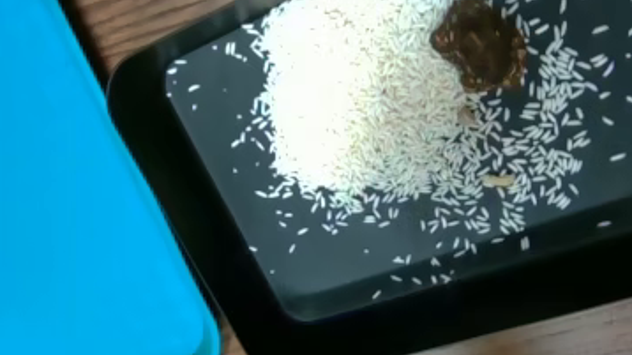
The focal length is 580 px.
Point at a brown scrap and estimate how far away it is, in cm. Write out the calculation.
Position in the image: (479, 39)
Edges: (450, 5), (512, 87)
Size in the image = √((512 − 450)² + (87 − 5)²) = 103 px
Real size ≈ 4.5 cm
Distance from the camera = focal length × real size / size in the image = 580 × 4.5 / 103 = 25.3 cm
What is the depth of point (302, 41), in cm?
27.0
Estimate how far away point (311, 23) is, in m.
0.266
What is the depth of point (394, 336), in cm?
31.0
